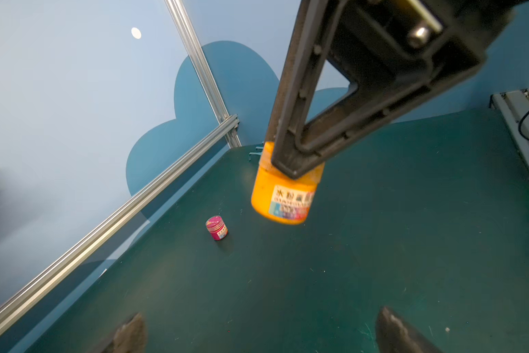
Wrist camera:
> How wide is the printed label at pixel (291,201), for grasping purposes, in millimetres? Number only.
17
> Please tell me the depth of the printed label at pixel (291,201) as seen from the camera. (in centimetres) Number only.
9.6
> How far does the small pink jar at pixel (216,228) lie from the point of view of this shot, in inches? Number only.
16.9
